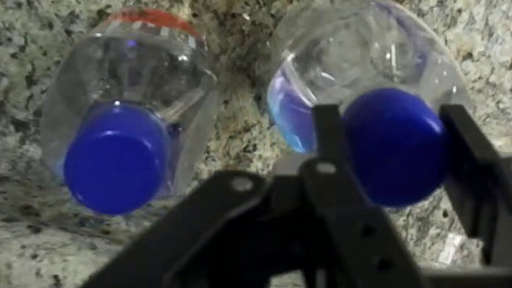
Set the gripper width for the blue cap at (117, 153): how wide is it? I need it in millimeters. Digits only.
29
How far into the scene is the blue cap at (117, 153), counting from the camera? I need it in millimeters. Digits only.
171
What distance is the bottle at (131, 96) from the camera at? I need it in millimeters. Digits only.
204
